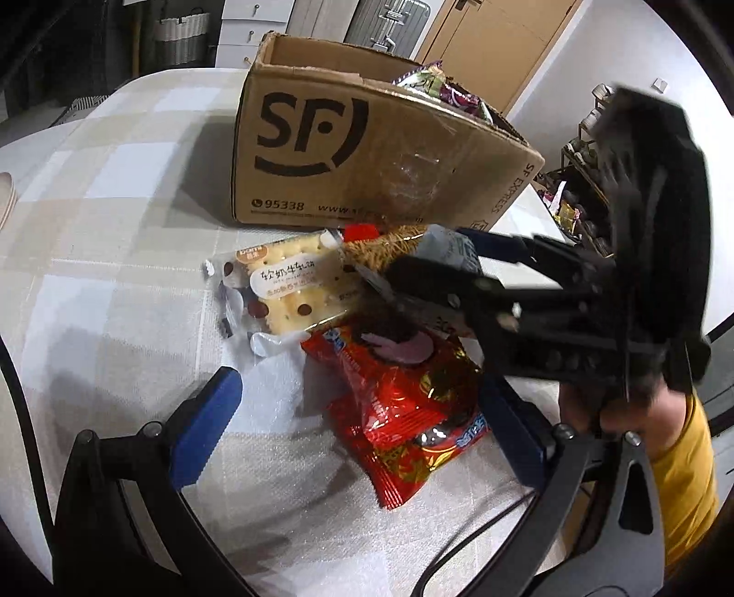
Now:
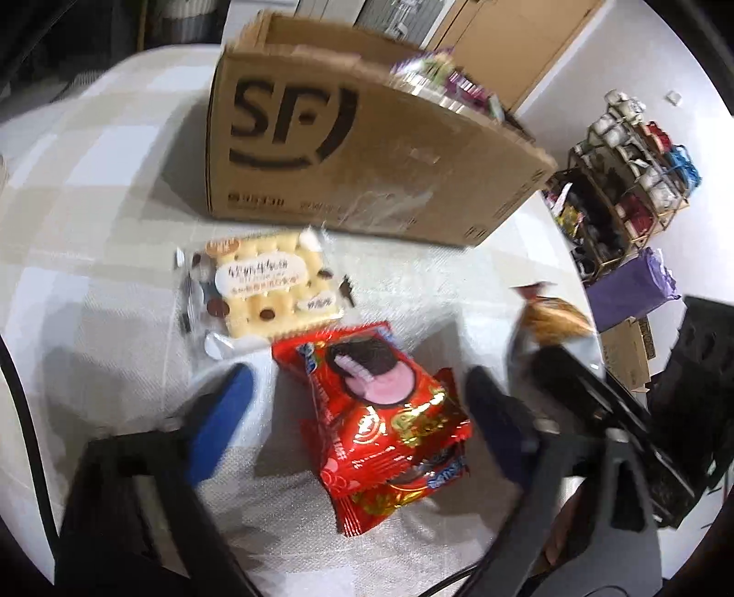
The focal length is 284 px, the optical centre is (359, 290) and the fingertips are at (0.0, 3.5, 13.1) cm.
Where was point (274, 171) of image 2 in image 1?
[294, 178]
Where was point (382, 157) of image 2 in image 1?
[390, 160]
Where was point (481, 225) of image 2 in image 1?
[482, 220]
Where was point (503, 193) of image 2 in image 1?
[499, 187]
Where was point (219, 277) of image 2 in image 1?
[254, 281]
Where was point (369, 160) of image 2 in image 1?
[379, 164]
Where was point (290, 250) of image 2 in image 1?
[313, 252]
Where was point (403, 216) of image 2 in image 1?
[412, 215]
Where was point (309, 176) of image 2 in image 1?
[326, 180]
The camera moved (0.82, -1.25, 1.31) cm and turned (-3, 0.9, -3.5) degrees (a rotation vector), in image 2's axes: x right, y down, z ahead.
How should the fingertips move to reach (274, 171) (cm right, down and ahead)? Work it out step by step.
Match in image 1: (294, 178)
Lens distortion: too large to triangulate
Estimated depth ≈ 12.0 cm
Right of the camera ≈ -4.0 cm
Down from the camera ≈ -5.5 cm
From the fingertips = (right, down, depth) − fingertips = (-4.0, -5.5, 12.0) − (0.0, 3.5, 13.1) = (-4.0, -9.0, -1.1) cm
Between the fingers? no
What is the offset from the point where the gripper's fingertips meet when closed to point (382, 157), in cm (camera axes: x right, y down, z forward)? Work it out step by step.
Match in image 1: (390, 160)
Lens distortion: too large to triangulate
Estimated depth ≈ 12.3 cm
Right of the camera ≈ 1.1 cm
Down from the camera ≈ -6.2 cm
From the fingertips = (right, down, depth) − fingertips = (1.1, -6.2, 12.3) − (0.0, 3.5, 13.1) = (1.1, -9.7, -0.8) cm
Between the fingers? no
